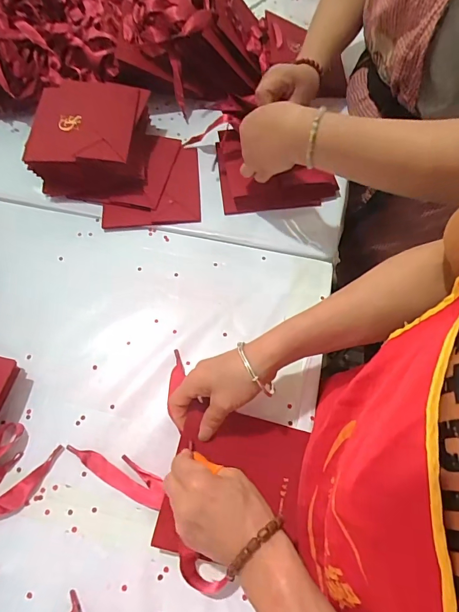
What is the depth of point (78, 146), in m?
0.514
